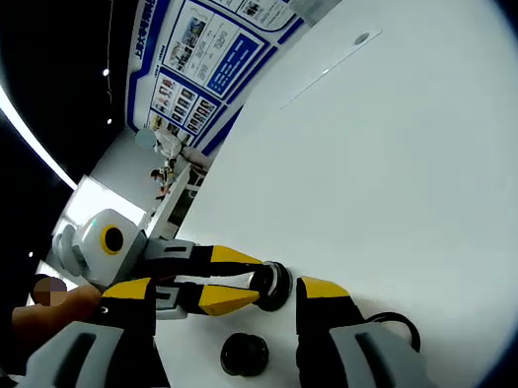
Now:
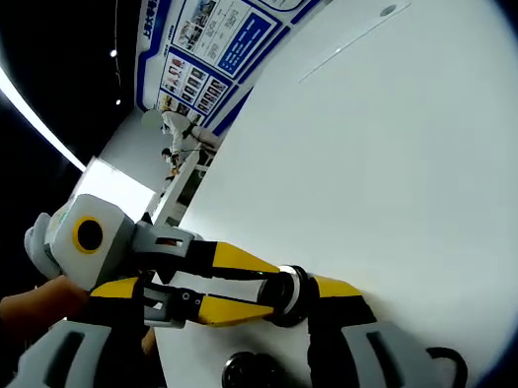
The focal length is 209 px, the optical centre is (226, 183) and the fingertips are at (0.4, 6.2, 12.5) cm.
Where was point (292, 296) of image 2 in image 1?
[272, 282]
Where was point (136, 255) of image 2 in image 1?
[147, 261]
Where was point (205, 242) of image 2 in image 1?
[204, 246]
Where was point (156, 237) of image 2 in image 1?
[165, 247]
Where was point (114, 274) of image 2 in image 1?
[128, 276]
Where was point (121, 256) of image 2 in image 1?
[135, 261]
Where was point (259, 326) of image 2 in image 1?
[249, 311]
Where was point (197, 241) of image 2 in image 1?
[198, 246]
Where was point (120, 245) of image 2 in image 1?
[136, 251]
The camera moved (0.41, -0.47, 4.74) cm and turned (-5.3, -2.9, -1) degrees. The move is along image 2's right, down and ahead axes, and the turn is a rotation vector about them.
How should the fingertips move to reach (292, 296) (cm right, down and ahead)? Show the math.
In image 1: (272, 282)
Lens distortion: too large to triangulate
Depth by eye ≈ 10.9 cm
Right of the camera ≈ 4.0 cm
Down from the camera ≈ 6.9 cm
From the fingertips = (right, down, depth) - fingertips = (4.0, 6.9, 10.9) - (0.4, 6.2, 12.5) = (3.6, 0.7, -1.6) cm
Between the fingers? maybe
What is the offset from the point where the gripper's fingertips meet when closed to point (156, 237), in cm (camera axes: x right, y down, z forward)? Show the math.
In image 1: (165, 247)
Lens distortion: small
Without the rotation = (165, 247) rotated by (5.3, 2.9, 1) degrees = (177, 225)
Shift in x = 177 - 156 = 21 px
Pixels from centre = 177 - 226 = -49 px
Depth = (focal length * move right - pixels from centre * move ahead) / shift = (209 * 0.41 - (-49) * 4.74) / 21 = (85.69 - (-232.26)) / 21 = 317.95 / 21 = 15.1 cm
Right of the camera ≈ -5.4 cm
Down from the camera ≈ 4.2 cm
From the fingertips = (right, down, depth) - fingertips = (-5.4, 4.2, 15.1) - (0.4, 6.2, 12.5) = (-5.8, -2.0, 2.6) cm
Between the fingers? no
